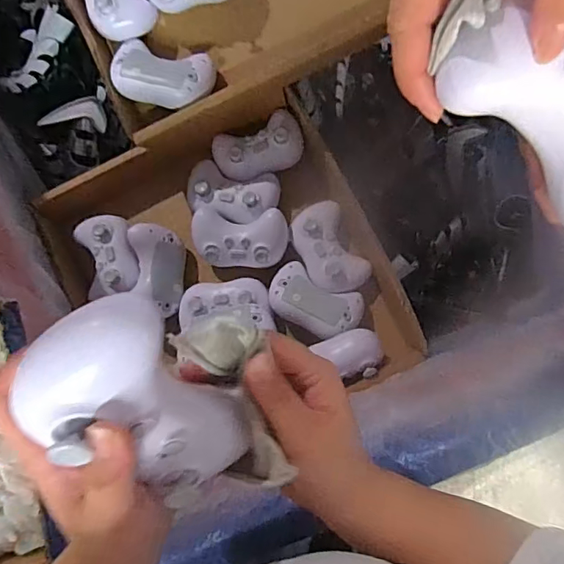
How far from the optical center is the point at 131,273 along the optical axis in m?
0.614

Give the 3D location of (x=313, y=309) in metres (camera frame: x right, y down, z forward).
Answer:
(0.036, 0.032, 0.559)

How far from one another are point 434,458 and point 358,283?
28.0cm

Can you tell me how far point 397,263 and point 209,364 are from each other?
419 millimetres

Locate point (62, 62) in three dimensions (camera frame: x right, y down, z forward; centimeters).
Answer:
(-28.8, -28.9, 68.0)

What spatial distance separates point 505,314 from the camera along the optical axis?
0.647m

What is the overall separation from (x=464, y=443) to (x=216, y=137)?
18.58 inches

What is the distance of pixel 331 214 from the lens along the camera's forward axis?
59.2 cm

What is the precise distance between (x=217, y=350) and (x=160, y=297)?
38.0cm

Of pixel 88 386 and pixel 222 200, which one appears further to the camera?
pixel 222 200

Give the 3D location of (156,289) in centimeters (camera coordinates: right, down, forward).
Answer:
(-14.8, 1.0, 59.0)

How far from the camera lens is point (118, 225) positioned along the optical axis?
61.3 centimetres

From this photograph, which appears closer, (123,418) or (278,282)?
(123,418)

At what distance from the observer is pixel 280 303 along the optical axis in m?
0.567

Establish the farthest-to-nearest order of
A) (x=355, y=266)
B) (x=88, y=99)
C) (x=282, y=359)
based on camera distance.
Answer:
(x=88, y=99), (x=355, y=266), (x=282, y=359)

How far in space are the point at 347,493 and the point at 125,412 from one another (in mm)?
127

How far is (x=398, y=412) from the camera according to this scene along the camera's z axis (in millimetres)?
373

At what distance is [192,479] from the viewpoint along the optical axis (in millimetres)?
230

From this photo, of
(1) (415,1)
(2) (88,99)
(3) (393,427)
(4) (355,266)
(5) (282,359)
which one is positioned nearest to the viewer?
(1) (415,1)

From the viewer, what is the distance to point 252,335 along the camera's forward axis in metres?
0.225

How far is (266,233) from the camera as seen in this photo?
0.588m

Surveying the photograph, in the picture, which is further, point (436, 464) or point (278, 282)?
point (278, 282)

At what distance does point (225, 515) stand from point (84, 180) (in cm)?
44.4
